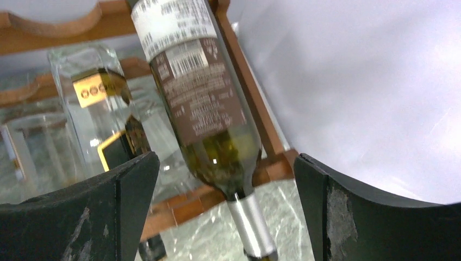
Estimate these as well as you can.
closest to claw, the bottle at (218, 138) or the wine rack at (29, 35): The bottle.
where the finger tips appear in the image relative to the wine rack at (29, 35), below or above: Below.
